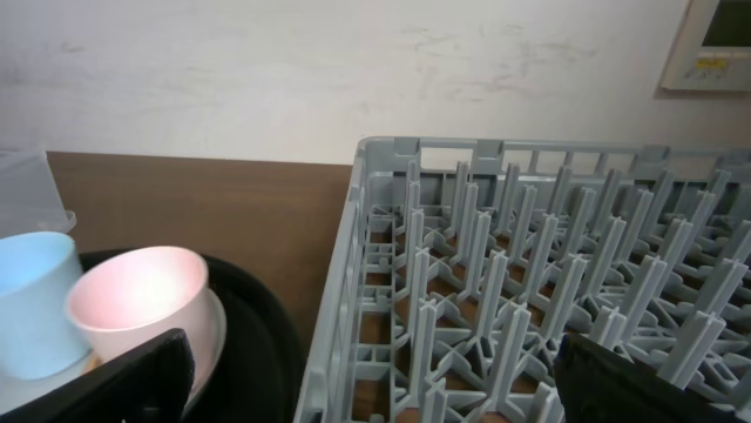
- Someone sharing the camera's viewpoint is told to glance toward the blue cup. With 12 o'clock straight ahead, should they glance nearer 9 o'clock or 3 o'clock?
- 9 o'clock
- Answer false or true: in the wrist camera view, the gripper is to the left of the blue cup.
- False
